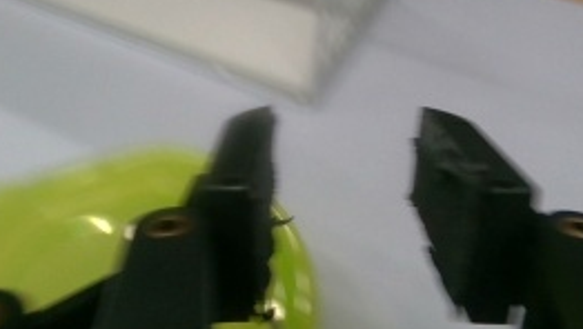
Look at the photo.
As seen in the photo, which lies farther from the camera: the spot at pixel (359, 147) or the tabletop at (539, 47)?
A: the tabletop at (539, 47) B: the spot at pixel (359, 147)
A
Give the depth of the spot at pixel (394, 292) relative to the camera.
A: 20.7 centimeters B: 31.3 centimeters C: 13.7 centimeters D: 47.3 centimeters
A
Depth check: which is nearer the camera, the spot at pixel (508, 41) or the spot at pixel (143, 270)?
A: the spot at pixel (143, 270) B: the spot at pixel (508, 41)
A
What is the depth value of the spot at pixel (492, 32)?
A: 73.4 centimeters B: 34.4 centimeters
B
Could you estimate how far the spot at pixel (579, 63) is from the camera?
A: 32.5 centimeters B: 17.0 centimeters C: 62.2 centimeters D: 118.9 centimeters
A
